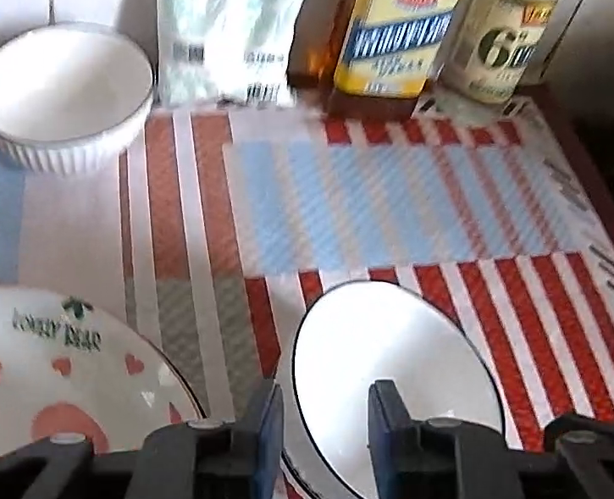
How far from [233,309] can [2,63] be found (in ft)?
0.757

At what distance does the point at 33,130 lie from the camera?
0.402 m

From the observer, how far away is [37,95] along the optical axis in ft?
1.324

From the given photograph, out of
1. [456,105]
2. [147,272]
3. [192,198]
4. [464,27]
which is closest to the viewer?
[147,272]

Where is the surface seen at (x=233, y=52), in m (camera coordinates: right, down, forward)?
(-0.053, -0.141, 0.433)

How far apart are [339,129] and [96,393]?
0.918ft

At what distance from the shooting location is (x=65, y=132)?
1.358ft

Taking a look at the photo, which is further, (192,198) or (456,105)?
(456,105)

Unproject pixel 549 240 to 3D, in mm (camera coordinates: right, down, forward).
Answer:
(188, -7, 465)

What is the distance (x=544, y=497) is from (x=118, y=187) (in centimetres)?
37.0

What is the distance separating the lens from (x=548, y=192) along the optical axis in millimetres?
496

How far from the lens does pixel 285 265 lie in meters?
0.401

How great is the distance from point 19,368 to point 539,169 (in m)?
0.426

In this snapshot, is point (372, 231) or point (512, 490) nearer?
point (512, 490)

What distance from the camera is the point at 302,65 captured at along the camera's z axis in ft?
1.674

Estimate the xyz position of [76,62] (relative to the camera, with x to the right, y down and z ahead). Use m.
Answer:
(-0.163, -0.132, 0.412)

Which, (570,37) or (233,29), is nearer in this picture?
(233,29)

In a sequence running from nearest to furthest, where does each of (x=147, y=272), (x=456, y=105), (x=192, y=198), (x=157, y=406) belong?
1. (x=157, y=406)
2. (x=147, y=272)
3. (x=192, y=198)
4. (x=456, y=105)

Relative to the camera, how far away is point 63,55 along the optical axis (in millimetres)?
408

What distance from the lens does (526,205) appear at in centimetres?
48.1

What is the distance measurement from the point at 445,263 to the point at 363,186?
81 millimetres

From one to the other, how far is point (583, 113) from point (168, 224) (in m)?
0.481

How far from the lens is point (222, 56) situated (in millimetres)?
431
